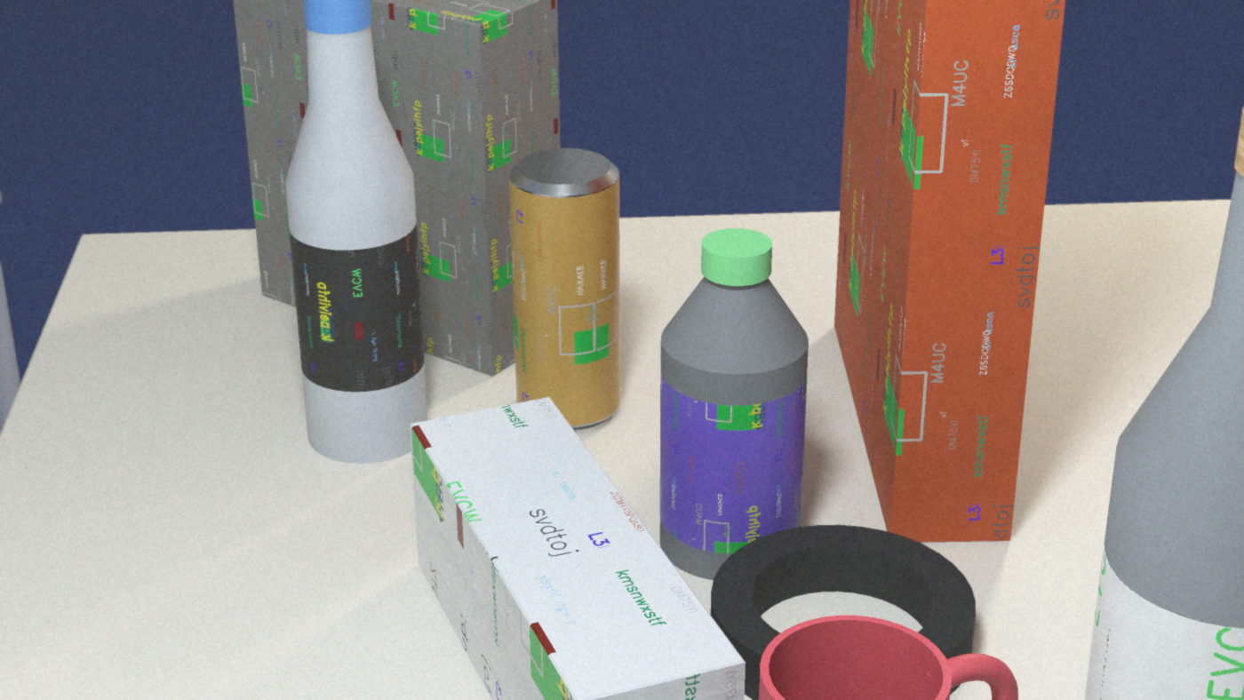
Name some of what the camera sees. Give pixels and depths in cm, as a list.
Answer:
- can (567, 282): 97.7 cm

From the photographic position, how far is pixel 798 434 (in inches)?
34.82

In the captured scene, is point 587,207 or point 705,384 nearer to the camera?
point 705,384

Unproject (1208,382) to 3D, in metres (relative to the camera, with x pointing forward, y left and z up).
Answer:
(0.603, -0.174, -0.010)

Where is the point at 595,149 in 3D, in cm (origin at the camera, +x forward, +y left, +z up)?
(311.8, 4.0, 30.7)

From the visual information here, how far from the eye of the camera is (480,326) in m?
1.060

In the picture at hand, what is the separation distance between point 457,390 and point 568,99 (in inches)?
90.29

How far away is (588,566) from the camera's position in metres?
0.782

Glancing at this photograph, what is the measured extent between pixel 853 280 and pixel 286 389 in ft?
0.981

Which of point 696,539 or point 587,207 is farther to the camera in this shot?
point 587,207

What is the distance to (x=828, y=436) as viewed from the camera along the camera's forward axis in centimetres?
101.4

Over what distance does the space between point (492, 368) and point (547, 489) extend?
0.243 metres

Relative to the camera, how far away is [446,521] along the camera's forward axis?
847mm

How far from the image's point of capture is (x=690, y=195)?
2.960 metres

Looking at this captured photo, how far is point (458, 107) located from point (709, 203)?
1.940 m

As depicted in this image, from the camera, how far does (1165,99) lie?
3297 millimetres

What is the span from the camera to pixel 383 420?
984mm
